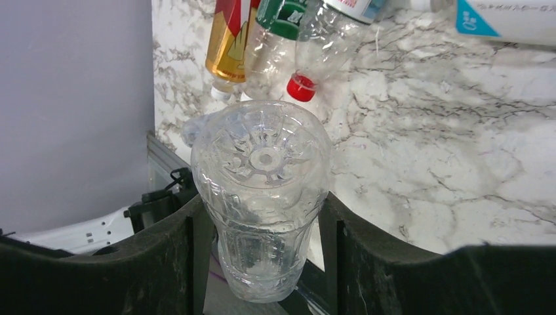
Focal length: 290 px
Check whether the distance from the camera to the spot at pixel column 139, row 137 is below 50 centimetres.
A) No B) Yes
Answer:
A
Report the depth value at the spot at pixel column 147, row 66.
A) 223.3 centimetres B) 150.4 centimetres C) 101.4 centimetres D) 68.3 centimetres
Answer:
D
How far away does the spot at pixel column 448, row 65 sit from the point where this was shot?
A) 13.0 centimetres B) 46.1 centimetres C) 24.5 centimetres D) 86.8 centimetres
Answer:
C
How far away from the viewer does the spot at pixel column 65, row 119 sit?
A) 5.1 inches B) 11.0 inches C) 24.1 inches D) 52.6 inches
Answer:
C
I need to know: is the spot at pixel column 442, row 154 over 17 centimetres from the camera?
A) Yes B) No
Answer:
A
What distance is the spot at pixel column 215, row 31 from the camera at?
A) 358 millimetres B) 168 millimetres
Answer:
A
